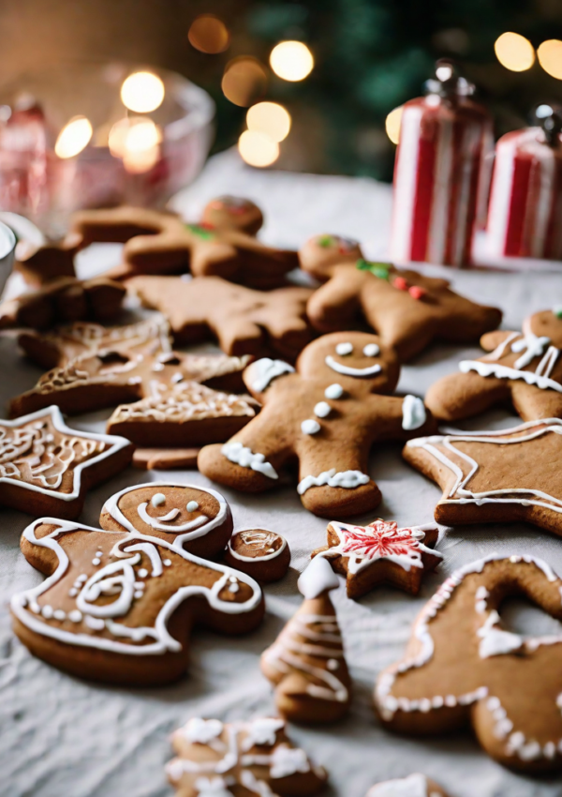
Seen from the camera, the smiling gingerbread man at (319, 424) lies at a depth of 49.2 centimeters.
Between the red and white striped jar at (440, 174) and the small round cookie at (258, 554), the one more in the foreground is the small round cookie.
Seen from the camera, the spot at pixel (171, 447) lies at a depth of 50.5 centimeters.
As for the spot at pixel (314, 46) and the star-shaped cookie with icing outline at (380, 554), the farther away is the spot at pixel (314, 46).
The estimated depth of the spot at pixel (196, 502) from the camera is 45.2 centimeters.
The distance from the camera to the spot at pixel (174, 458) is 49.4 centimeters.
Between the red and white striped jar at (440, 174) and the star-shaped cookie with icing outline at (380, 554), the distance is 25.2 centimeters.
